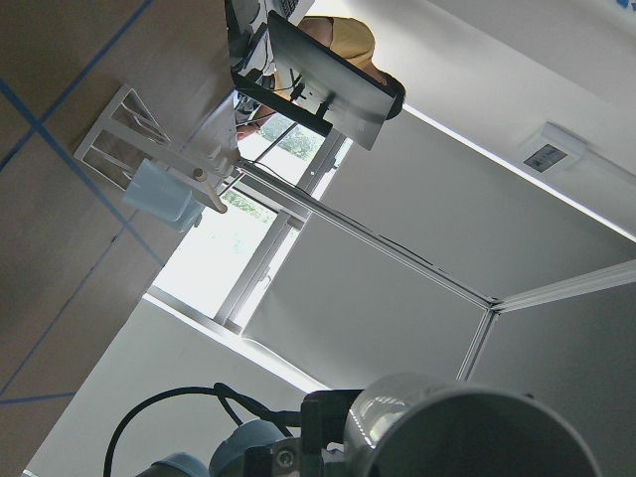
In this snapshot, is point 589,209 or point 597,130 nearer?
point 597,130

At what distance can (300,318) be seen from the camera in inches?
102.27

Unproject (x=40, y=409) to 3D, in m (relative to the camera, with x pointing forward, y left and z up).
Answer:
(1.035, 0.626, -0.380)

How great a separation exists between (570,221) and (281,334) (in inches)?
75.31

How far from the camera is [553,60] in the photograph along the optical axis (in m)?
2.11

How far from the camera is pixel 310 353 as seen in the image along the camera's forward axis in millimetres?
2560

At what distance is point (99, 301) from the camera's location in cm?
103.3

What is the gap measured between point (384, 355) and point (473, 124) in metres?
1.45

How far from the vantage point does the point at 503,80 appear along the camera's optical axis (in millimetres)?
2324

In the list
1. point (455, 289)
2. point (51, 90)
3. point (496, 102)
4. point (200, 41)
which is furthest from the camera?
point (496, 102)

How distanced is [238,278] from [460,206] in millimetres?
1424

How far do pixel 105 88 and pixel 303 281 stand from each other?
2053 mm

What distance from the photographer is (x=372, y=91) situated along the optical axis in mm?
996

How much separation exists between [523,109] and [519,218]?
719 millimetres

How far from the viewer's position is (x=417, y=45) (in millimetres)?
2420

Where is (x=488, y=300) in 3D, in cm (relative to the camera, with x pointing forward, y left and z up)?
(139.4, -51.2, -18.0)

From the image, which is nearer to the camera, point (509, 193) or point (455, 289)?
point (455, 289)

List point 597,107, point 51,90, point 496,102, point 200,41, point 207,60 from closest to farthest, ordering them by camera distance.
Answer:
point 51,90 < point 200,41 < point 207,60 < point 597,107 < point 496,102

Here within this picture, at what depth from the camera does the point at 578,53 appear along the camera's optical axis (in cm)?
211.7

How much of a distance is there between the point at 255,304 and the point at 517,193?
175.5 centimetres

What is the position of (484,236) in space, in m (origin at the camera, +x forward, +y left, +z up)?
(2.834, -1.017, 0.031)

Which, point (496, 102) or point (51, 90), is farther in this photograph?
point (496, 102)

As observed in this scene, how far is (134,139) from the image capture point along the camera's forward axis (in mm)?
669
